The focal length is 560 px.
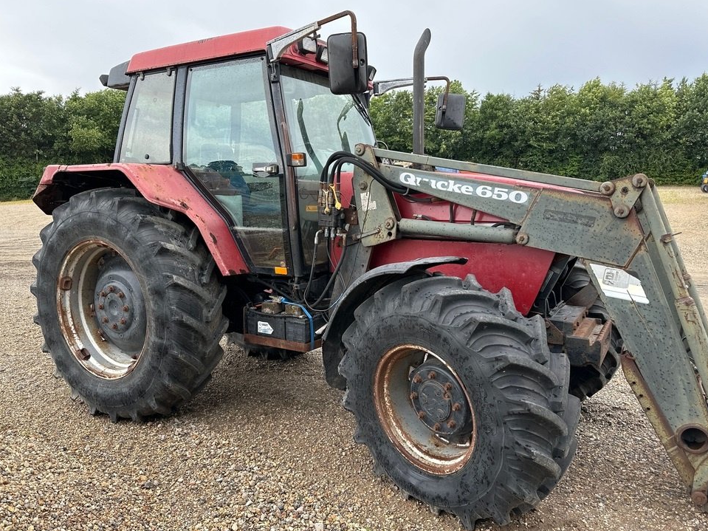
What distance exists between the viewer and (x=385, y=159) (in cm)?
336

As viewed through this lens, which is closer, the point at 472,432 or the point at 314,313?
the point at 472,432

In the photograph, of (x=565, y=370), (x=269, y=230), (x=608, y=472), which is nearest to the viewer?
(x=565, y=370)

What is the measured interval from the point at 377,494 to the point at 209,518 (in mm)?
836

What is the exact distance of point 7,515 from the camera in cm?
259

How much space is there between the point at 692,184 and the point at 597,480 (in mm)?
23118

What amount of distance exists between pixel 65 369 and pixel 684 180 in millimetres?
24182

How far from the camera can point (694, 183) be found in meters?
22.2

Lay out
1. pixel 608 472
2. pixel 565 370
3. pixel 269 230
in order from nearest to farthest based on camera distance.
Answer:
pixel 565 370, pixel 608 472, pixel 269 230

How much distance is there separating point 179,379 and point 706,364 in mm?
2823

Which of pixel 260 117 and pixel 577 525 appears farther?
pixel 260 117

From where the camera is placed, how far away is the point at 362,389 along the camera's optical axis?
286 cm

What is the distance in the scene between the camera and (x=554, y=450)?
7.96ft

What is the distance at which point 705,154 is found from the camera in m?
22.5

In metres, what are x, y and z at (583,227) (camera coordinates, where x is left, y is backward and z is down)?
(-1.09, -2.69, -0.18)

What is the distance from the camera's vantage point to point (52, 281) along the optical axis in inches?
155

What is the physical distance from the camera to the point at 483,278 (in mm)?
3084

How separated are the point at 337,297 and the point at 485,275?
94 centimetres

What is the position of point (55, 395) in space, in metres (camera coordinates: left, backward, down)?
(2.21, -4.12, 0.96)

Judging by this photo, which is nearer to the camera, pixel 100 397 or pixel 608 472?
pixel 608 472

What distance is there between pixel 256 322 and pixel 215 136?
1.26m

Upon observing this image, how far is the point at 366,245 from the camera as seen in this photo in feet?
11.0

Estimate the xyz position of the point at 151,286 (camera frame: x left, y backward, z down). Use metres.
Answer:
(1.25, -3.45, 0.13)
